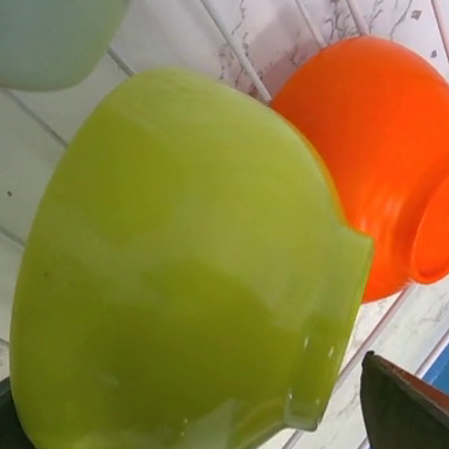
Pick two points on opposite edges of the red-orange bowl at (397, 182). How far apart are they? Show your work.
Real size ≈ 9.6 cm
Opposite edges: (337, 42), (445, 274)
Size in pixels = √((445 − 337)² + (274 − 42)²) = 256 px
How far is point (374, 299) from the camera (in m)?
0.204
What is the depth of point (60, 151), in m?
0.176
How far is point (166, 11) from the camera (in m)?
0.176
